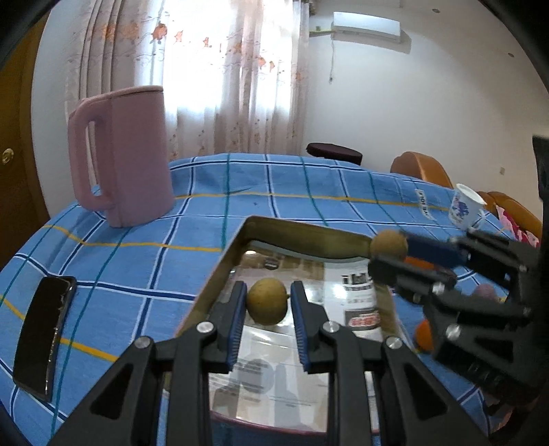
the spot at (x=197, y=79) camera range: 90.8 centimetres.
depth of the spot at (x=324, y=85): 201.7 centimetres.
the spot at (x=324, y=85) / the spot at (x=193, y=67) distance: 183.5 centimetres.
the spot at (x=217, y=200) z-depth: 36.4 centimetres.
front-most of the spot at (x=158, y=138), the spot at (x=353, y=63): The spot at (x=158, y=138).
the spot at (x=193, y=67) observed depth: 83.6 centimetres.
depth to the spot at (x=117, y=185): 24.3 centimetres.
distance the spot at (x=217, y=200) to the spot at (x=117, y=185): 17.8 centimetres.
